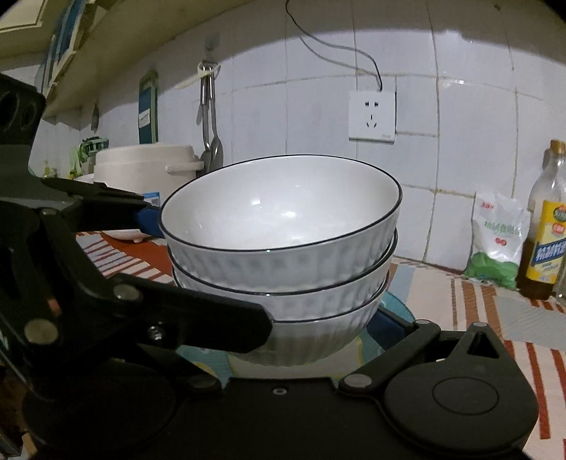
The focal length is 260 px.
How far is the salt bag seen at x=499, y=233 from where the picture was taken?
It's roughly 0.319 meters from the lens.
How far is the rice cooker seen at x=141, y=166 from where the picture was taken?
It's roughly 0.461 meters from the lens.
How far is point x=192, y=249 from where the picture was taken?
It's roughly 0.080 meters from the lens.
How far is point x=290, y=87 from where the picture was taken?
It's roughly 0.471 meters from the lens.
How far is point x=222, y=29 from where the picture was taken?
It's roughly 0.497 meters from the lens.
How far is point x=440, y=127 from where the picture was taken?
It's roughly 0.349 meters from the lens.
